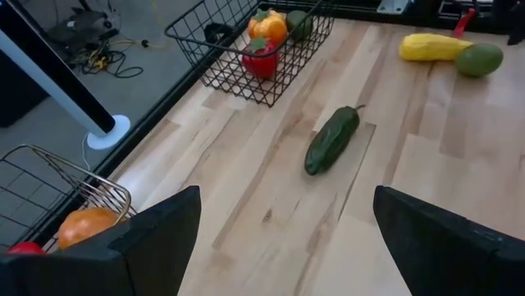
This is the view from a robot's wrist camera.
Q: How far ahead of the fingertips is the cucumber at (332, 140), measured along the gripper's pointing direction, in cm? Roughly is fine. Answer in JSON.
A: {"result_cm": 25}
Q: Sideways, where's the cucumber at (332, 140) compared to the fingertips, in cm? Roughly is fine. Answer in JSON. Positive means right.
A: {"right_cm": 8}
